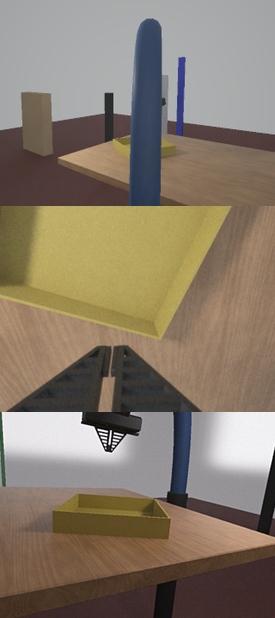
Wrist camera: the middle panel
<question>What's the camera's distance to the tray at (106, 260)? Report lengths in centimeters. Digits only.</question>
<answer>21.7</answer>
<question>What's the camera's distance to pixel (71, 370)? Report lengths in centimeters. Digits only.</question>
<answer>7.6</answer>
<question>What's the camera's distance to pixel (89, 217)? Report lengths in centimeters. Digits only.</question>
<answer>19.5</answer>
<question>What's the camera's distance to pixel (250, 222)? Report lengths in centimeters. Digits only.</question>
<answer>21.8</answer>
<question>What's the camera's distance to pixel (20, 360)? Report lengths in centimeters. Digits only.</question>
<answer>27.3</answer>
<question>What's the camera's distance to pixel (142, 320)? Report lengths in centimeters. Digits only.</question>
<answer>25.2</answer>
